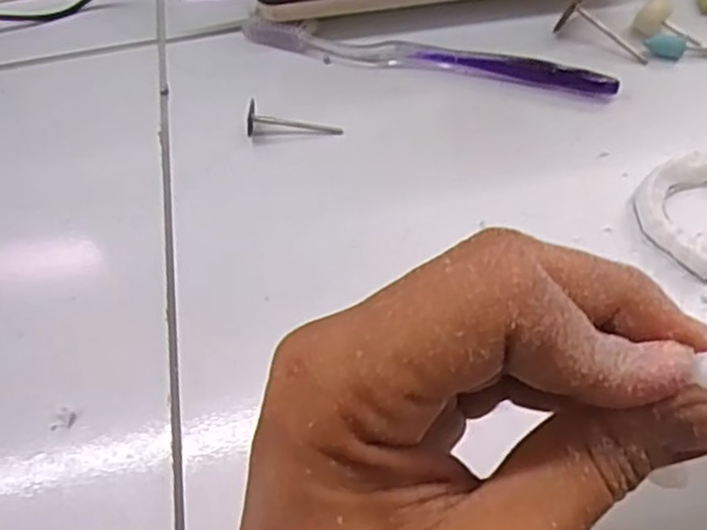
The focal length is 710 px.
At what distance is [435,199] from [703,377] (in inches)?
7.00

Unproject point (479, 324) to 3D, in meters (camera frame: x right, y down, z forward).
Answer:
(0.024, 0.011, 0.135)

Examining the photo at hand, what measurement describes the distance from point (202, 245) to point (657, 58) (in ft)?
0.77

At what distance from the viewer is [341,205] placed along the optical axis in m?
0.32

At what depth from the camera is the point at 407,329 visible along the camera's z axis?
13.9 centimetres

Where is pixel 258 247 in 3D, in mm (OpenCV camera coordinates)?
(-41, -8, 310)

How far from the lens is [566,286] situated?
15.7 cm

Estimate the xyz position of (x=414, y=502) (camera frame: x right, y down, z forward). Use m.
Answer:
(0.013, 0.050, 0.148)

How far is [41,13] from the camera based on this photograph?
39.8 centimetres

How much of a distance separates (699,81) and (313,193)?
19.2cm

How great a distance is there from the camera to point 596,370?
0.14m

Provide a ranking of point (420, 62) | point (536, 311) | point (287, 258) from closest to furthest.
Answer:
point (536, 311), point (287, 258), point (420, 62)

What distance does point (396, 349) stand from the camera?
13.9 centimetres

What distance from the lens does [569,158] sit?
316 millimetres

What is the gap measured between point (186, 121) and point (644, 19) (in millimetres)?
231

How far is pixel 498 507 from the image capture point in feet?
0.48

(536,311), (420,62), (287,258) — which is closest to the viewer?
(536,311)

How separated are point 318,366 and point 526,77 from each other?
239 mm

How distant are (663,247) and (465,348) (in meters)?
0.18

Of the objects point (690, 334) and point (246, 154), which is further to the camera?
point (246, 154)

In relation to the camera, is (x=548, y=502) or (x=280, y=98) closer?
(x=548, y=502)

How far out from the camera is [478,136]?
32.7cm

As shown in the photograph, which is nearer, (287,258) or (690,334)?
(690,334)
